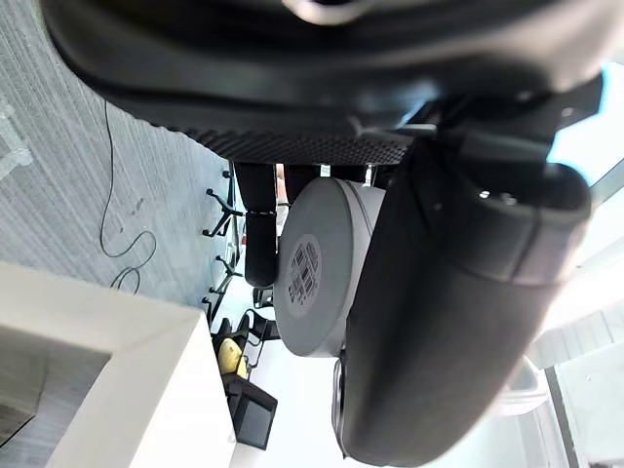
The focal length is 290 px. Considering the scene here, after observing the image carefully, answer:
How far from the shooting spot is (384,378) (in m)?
0.062

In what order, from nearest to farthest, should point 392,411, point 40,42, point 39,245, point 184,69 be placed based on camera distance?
point 184,69, point 392,411, point 40,42, point 39,245

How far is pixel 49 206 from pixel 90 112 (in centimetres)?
37.5

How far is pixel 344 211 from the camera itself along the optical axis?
0.285 ft

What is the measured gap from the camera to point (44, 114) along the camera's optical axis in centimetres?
89.9

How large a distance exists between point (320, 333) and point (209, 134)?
0.063 m

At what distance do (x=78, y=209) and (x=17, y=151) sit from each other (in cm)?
32.4

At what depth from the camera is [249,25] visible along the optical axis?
0.040m

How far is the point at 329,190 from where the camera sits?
0.316 feet

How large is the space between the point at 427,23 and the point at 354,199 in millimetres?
51

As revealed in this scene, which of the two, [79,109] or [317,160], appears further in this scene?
[79,109]

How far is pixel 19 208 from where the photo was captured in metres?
0.907

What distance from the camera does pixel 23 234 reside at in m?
0.948

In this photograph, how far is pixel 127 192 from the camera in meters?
1.351

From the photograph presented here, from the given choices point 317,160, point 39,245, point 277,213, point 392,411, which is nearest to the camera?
point 392,411

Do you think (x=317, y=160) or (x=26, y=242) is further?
(x=26, y=242)

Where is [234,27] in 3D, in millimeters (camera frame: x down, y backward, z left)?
(-30, -40, 12)

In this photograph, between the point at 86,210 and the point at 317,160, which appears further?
the point at 86,210

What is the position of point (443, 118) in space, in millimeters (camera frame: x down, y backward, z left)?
(-22, -49, -20)

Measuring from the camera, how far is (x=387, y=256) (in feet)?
0.191

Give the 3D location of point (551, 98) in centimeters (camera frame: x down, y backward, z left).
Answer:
(-2.3, -4.5, -3.5)

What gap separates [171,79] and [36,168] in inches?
50.73

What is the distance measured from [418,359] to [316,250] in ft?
0.173
